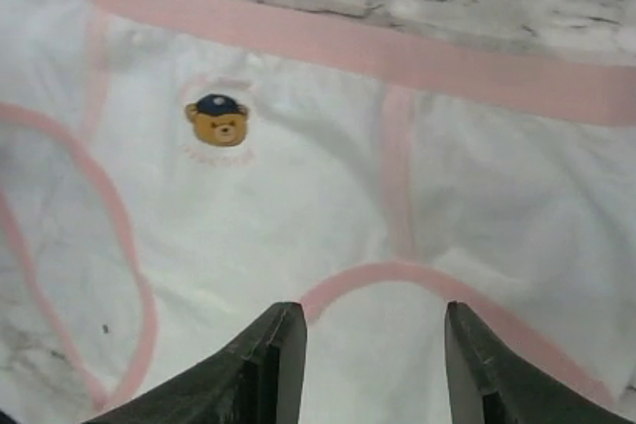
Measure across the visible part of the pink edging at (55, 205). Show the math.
Real size ≈ 14.9 cm
Endpoints: (6, 104), (141, 380)
Apparent size = √((141 − 6)² + (380 − 104)²) = 307 px
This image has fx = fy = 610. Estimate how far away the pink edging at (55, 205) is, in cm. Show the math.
Distance = focal length × real size / apparent size = 610 × 14.9 / 307 = 29.6 cm
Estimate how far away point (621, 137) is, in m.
0.17
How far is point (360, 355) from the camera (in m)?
0.23
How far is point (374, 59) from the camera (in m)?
0.20
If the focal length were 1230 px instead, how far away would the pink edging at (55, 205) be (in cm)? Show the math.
Distance = focal length × real size / apparent size = 1230 × 14.9 / 307 = 59.7 cm
